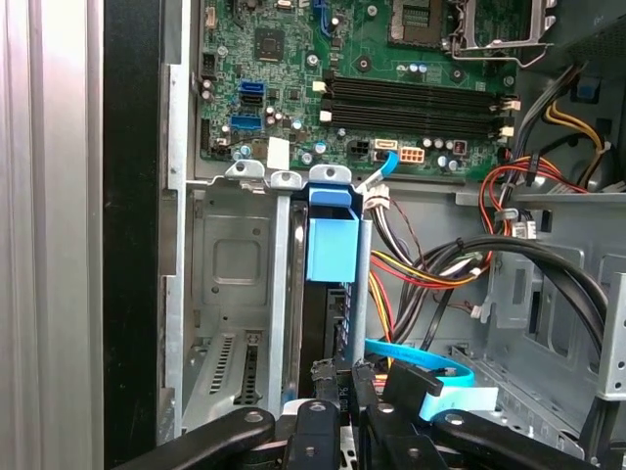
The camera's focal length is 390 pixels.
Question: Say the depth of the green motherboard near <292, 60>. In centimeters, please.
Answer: It's about 29 cm away.

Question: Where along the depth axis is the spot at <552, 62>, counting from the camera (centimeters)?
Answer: The depth is 30 cm.

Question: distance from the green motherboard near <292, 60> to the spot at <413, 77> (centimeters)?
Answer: Best guess: 9 cm.

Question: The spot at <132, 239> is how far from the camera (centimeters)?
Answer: About 14 cm.

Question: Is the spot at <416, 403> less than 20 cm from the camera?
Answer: yep

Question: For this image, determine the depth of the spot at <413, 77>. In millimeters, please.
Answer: The spot at <413, 77> sits about 297 mm away.

